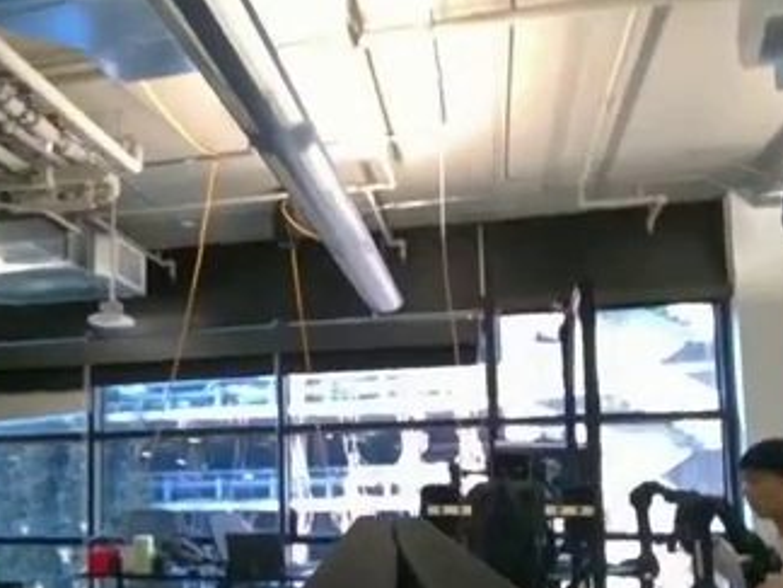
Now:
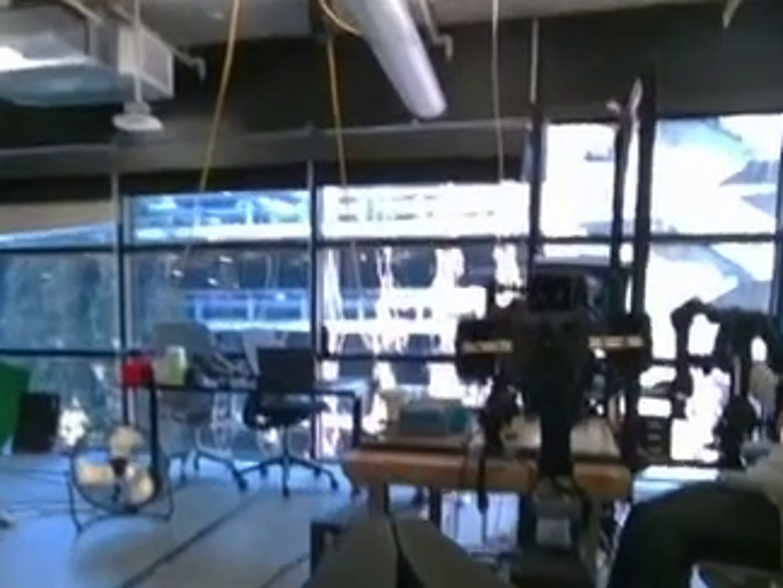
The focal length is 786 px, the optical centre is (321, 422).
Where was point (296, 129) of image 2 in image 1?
[262, 323]
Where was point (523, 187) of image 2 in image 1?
[479, 368]
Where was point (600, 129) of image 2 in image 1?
[547, 318]
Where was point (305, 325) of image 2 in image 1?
[274, 504]
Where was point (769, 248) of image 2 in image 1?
[716, 424]
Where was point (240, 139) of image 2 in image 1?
[209, 331]
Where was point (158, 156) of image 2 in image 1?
[130, 348]
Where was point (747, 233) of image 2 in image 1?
[694, 411]
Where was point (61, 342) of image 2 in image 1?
[27, 527]
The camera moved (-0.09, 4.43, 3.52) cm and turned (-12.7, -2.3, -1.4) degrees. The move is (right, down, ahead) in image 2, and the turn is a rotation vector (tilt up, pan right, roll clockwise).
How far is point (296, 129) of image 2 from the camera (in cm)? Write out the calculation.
Same point in image 1: (262, 323)
Lens distortion: small
With the camera's turn undone = (262, 323) rotated by (12.7, 2.3, 1.4) degrees = (296, 137)
Disparity in y = 137 − 129 = 8 px, too small to triangulate
Depth ≈ 521.3 cm
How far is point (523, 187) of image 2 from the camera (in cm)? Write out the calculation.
Same point in image 1: (479, 368)
Lens distortion: small
With the camera's turn undone = (479, 368) rotated by (12.7, 2.3, 1.4) degrees = (523, 190)
Disparity in y = 190 − 187 = 3 px, too small to triangulate
Depth ≈ 484.5 cm
